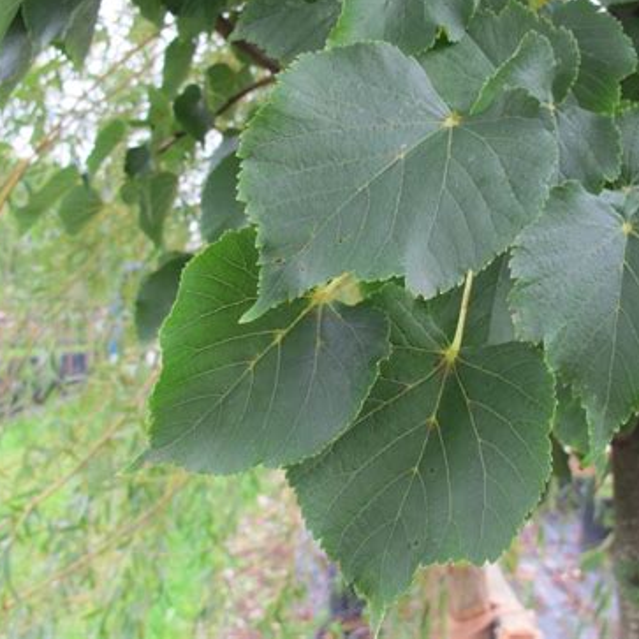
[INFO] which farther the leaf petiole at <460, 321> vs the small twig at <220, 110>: small twig
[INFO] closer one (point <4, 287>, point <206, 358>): point <206, 358>
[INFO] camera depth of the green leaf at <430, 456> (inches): 21.0
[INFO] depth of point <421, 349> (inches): 21.2
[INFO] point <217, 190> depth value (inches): 27.3
